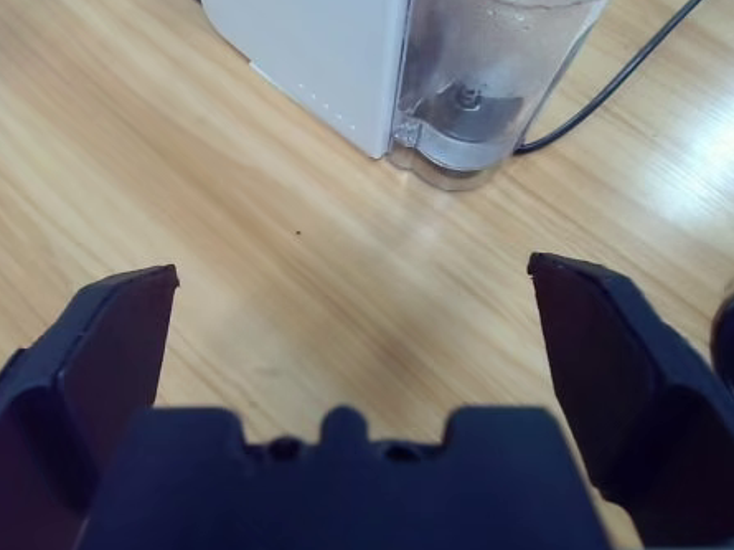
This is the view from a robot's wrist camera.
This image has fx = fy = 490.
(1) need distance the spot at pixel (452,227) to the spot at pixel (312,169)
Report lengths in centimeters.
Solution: 10.2 cm
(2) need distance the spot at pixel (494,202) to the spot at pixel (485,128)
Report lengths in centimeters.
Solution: 6.7 cm
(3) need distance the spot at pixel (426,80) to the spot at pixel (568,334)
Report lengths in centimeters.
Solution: 19.1 cm
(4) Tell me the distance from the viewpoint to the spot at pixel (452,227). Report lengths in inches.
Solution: 12.8 in
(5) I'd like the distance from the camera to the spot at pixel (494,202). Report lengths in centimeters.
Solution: 33.2 cm
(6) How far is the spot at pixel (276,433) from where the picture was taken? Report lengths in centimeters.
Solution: 27.1 cm
